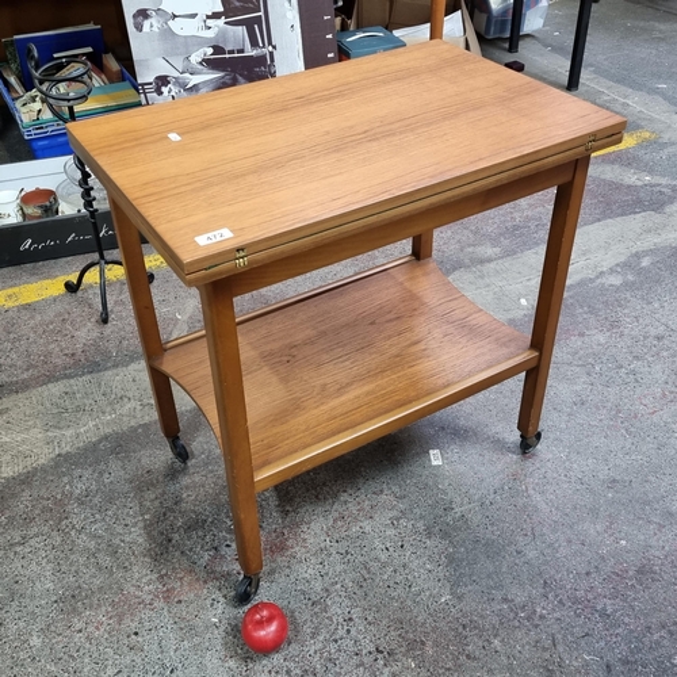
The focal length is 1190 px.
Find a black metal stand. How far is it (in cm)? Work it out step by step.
Position in the image: (71, 102)
Endpoints: (30, 45), (106, 321)
Apparent span = √((106 − 30)² + (321 − 45)²) = 286 px
Actual span ≈ 56.2 cm
Distance = focal length × actual span ÷ apparent span = 1190 × 56.2 ÷ 286 = 233.8 cm
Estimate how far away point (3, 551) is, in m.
1.997
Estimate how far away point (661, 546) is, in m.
1.990
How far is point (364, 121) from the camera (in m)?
1.822
